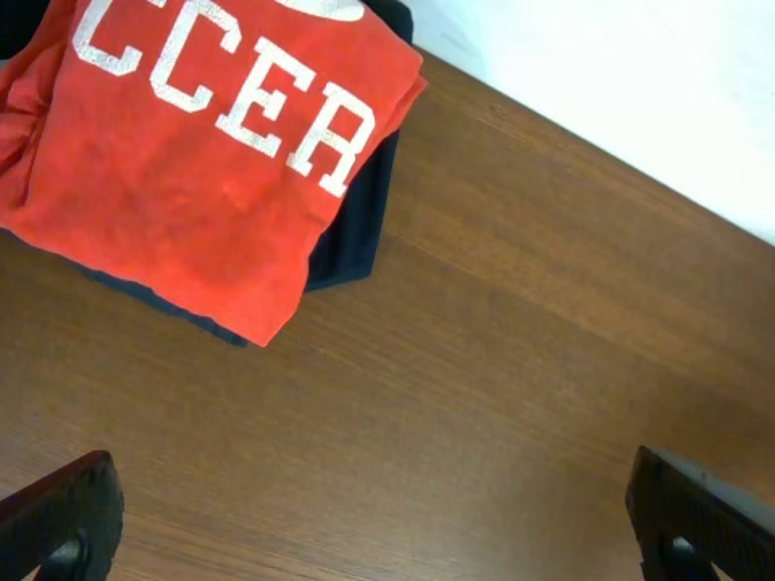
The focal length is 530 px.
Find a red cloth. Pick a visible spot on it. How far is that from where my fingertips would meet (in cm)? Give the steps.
Where the fingertips would meet: at (374, 477), depth ~ 9.5 cm
Red cloth: at (110, 175), depth ~ 25.5 cm
Ahead = object depth - fingertip depth = 25.5 - 9.5 = 16.0 cm
Right of the fingertips ~ -13.1 cm
Down from the fingertips ~ -9.1 cm
Straight-line distance = sqrt(ahead**2 + right**2 + down**2) = sqrt(16.0**2 + (-13.1)**2 + (-9.1)**2) = 22.6 cm
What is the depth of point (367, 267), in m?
0.378
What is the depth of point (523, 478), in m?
0.412
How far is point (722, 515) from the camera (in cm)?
7.0
